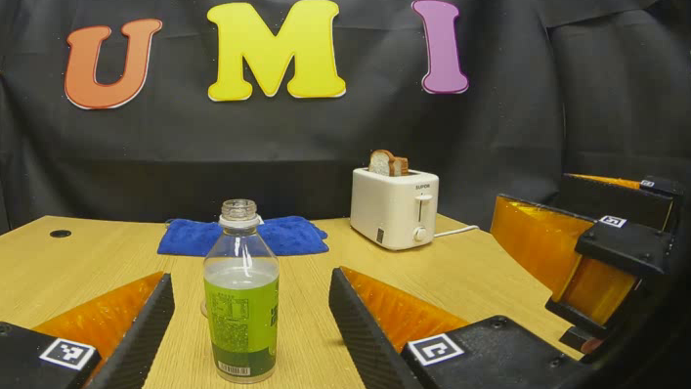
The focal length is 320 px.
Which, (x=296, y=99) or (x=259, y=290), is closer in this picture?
(x=259, y=290)

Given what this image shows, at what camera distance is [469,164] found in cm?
81.2

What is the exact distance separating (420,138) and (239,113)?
1.487 feet

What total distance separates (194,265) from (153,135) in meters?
0.367

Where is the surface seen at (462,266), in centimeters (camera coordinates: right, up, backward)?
(21.4, -14.6, -51.0)

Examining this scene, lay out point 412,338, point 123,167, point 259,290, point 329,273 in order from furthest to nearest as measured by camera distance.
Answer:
point 123,167 > point 329,273 > point 259,290 > point 412,338

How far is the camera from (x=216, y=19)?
1.890ft

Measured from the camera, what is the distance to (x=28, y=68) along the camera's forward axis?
1.444 feet

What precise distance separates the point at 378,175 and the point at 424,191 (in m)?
0.099

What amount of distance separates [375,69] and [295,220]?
44.6 cm

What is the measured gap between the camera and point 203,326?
311 millimetres

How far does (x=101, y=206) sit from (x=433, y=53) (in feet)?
3.209

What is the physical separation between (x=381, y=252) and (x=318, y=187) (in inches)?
9.67

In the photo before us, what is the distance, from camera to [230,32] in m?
0.591

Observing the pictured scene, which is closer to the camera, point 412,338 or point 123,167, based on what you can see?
point 412,338

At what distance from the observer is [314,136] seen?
687mm

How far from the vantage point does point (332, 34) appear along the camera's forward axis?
65.3 centimetres

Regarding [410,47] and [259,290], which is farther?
[410,47]

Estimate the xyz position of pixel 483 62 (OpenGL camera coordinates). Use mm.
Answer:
(430, 392, -761)

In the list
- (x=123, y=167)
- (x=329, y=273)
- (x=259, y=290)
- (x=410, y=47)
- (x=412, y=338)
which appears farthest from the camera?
(x=410, y=47)

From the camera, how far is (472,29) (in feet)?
2.389

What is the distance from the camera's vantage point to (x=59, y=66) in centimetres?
48.8

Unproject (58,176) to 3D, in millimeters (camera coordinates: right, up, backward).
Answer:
(-729, 20, -545)
